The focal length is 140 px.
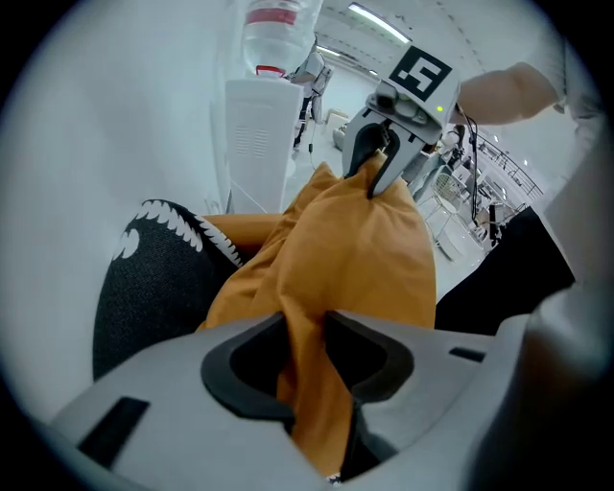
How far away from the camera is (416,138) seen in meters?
0.126

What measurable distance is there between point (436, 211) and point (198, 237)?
10.959ft

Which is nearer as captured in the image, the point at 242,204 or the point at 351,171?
the point at 351,171

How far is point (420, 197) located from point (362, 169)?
2.778 metres

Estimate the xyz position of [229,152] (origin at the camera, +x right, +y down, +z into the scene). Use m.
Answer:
(-0.355, -0.410, 0.569)

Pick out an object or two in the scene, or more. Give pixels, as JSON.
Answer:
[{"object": "white water dispenser", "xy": [265, 126]}]

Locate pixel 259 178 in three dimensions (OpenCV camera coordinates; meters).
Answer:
(-0.232, -0.311, 0.676)

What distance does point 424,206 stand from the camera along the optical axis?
6.987 feet

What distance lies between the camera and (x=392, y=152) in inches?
5.72

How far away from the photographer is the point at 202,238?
0.262m

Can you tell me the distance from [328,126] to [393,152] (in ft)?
16.553

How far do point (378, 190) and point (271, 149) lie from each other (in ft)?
1.890

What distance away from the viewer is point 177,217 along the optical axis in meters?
0.199

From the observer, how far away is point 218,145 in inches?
23.00

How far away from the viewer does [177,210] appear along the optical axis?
0.676 feet

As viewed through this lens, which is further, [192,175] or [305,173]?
[305,173]

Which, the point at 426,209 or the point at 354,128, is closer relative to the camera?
the point at 354,128

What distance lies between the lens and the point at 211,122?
18.09 inches
